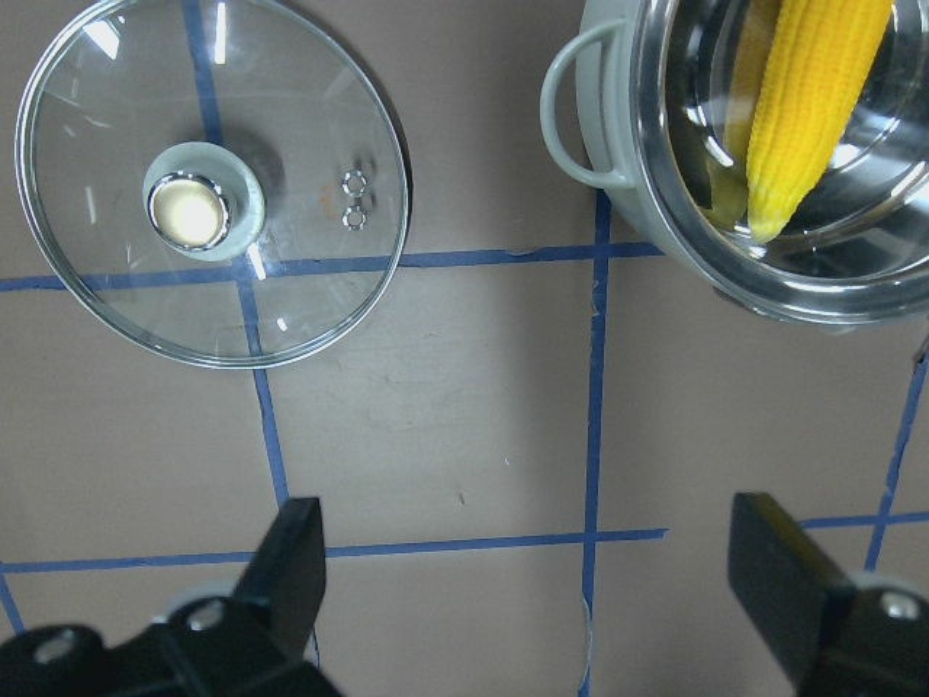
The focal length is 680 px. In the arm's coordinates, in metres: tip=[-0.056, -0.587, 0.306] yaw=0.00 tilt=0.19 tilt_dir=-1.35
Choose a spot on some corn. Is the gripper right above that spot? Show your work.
Corn: at (828, 39)
Spot straight below the gripper: (483, 225)
Offset right in the image ≈ 0.168 m
Offset up in the image ≈ 0.107 m
Image right, in the arm's axes = (cos(yaw), sin(yaw)) = (cos(0.00), sin(0.00)) = (1.000, 0.000)
Image up, in the arm's axes = (-sin(yaw), cos(yaw)) = (0.000, 1.000)
Move = offset right × image right + offset up × image up = 0.168 × (1.000, 0.000) + 0.107 × (0.000, 1.000) = (0.168, 0.107) m
Goal = tip + move = (-0.056, -0.587) + (0.168, 0.107) = (0.112, -0.480) m
Length of the move = √(0.168² + 0.107²) = 0.199 m
Lined up (within 0.02 m)? 0.199 ≥ 0.02, so no
